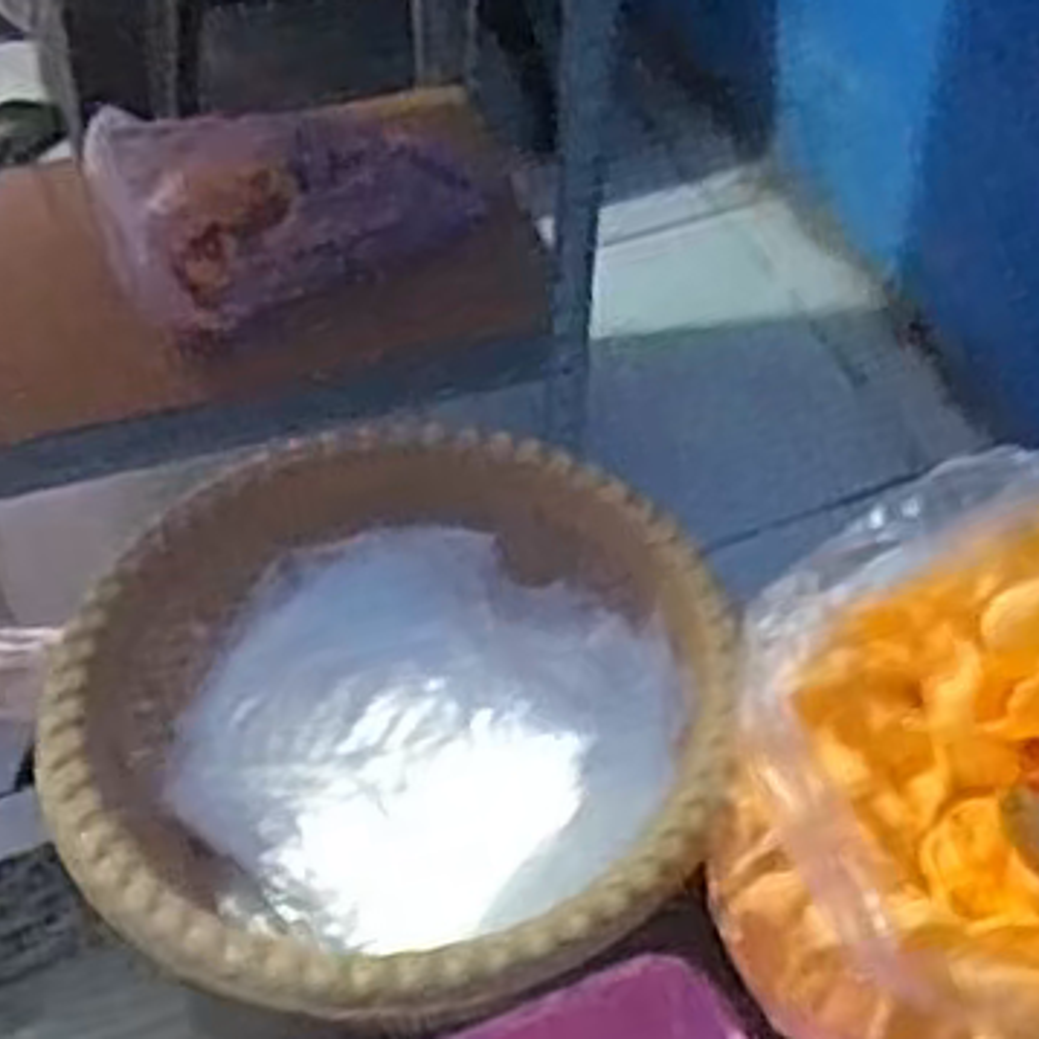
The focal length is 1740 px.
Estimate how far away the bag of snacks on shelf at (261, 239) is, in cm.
125.2
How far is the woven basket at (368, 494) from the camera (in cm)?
71.8
